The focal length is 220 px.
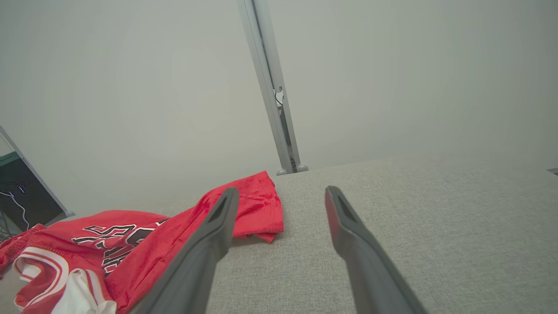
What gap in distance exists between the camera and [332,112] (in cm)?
64.6

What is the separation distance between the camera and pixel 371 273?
65 millimetres

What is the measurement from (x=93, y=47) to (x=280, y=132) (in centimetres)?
59.2

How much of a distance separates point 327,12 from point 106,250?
67.0 centimetres

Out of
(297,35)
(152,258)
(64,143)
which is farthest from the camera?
(64,143)

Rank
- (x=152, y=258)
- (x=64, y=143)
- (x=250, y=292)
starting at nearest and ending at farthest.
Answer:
1. (x=250, y=292)
2. (x=152, y=258)
3. (x=64, y=143)

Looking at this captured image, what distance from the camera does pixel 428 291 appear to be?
0.573ft

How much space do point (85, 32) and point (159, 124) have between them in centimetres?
30.8

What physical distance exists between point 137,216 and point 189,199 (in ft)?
0.359

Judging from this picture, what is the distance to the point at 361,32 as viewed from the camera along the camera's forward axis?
54.7 cm

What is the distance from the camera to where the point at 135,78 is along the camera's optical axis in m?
0.627

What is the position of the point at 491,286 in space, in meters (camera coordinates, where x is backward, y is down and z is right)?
(-0.164, 0.091, 0.172)

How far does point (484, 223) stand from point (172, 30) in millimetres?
756

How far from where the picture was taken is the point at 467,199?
0.845 ft

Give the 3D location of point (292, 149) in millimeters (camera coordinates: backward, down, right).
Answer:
(-714, -83, 45)

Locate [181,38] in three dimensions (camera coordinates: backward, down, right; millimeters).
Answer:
(-575, -370, -266)

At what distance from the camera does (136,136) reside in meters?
0.713

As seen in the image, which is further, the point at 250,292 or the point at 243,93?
the point at 243,93

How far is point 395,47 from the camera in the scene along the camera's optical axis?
554 mm

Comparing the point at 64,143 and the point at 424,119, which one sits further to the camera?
the point at 64,143

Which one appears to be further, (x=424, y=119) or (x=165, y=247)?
(x=424, y=119)

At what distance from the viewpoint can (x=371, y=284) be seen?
62mm

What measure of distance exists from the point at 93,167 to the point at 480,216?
1070mm
